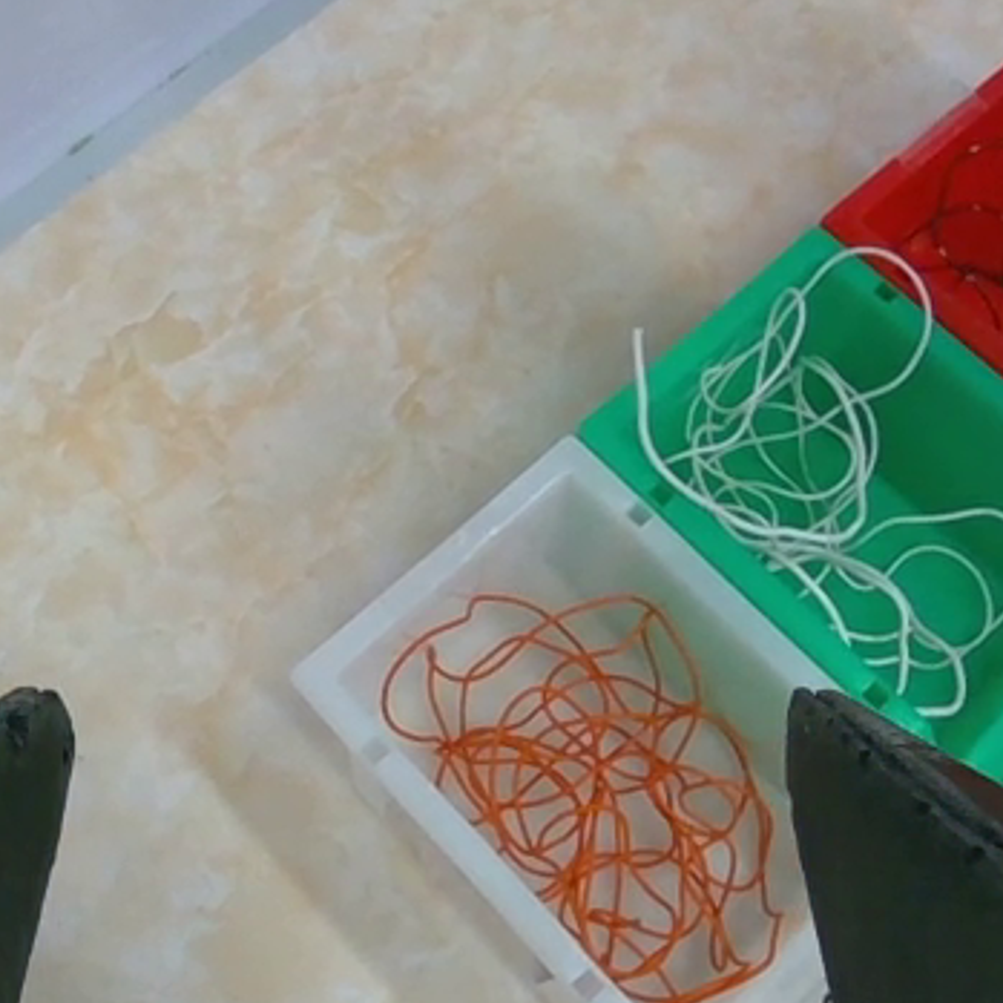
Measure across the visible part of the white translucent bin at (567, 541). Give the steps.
Actual size ≈ 11.9 cm
Edge pixels: (492, 905), (786, 642)
Apparent size = √((786 - 492)² + (905 - 642)²) = 394 px
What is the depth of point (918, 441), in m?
0.448
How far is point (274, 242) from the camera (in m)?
0.520
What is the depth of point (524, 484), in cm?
39.6
